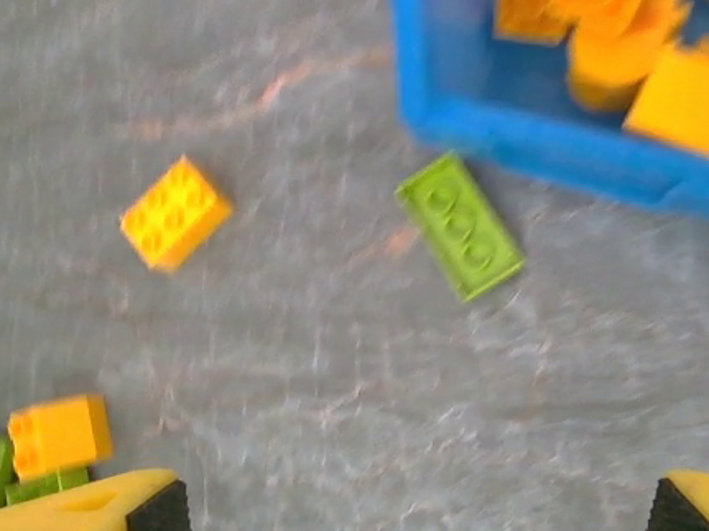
If the column index for the small orange plastic brick located at <61, 434> were accidentally copied from the green brick located at <479, 255>, would it be too small or too large, with columns numbered left to right?
Answer:
too large
If the two objects switched spots, which would shift right in the camera's view, the small orange plastic brick located at <61, 434> or the green brick located at <479, 255>?
Answer:
the small orange plastic brick
